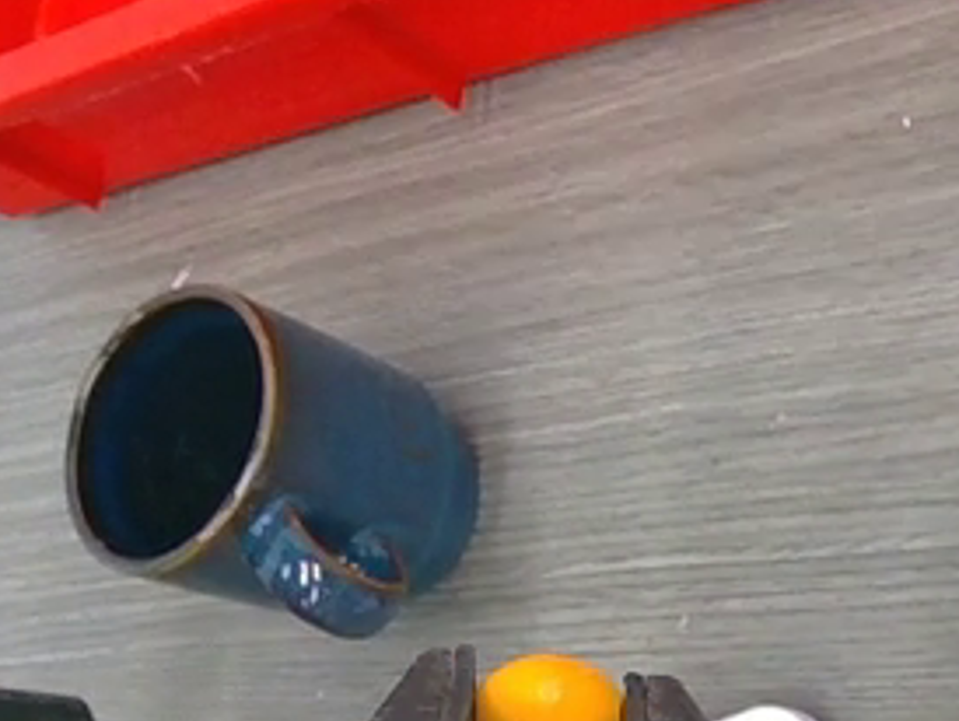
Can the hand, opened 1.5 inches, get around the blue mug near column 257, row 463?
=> no
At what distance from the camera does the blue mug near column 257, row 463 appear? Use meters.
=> 0.271 meters
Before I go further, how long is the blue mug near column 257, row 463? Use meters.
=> 0.094 meters
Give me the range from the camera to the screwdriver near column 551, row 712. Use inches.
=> 5.2 inches
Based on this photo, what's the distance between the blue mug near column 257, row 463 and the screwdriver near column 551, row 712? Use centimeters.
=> 15.6 centimeters
